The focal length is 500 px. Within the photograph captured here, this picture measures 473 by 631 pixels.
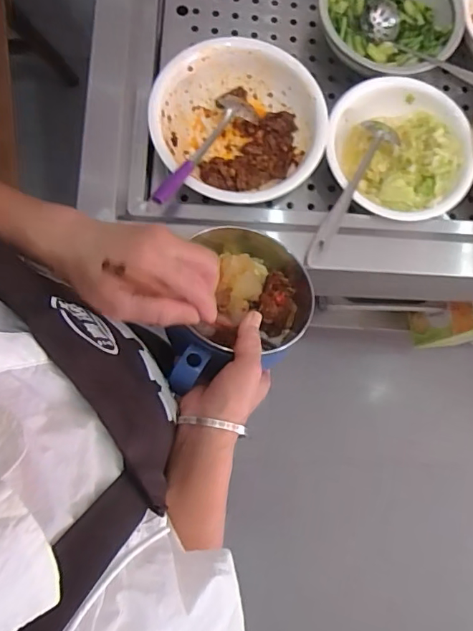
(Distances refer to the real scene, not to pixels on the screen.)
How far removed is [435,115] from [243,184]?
12.37 inches

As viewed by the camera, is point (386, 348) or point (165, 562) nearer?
point (165, 562)

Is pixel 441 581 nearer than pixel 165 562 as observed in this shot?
No

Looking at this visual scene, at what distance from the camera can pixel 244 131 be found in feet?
2.53

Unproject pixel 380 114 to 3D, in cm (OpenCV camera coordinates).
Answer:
(22.7, -31.8, 79.5)

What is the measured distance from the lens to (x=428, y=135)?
758 mm

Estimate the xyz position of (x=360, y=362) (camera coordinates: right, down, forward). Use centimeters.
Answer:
(37.2, 14.1, 151.2)

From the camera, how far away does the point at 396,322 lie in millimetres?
1363

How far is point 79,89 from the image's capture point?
1.58 metres

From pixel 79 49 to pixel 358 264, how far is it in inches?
48.51

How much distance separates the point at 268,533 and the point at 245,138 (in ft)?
4.40

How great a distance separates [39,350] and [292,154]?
22.75 inches

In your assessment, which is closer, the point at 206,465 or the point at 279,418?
the point at 206,465

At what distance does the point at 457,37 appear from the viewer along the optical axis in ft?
2.50

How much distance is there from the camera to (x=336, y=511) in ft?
5.58

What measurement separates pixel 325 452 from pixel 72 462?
141.8 cm

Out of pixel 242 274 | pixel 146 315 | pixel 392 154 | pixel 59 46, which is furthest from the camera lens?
pixel 59 46

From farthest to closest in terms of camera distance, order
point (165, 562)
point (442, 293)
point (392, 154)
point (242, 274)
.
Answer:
point (442, 293), point (392, 154), point (242, 274), point (165, 562)

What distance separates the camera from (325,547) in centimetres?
173.3

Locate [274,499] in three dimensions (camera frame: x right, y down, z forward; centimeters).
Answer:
(12.4, 59.5, 162.7)

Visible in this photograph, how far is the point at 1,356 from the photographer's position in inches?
10.12

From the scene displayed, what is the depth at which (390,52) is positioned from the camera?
76.4cm

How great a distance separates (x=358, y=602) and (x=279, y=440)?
0.65 metres
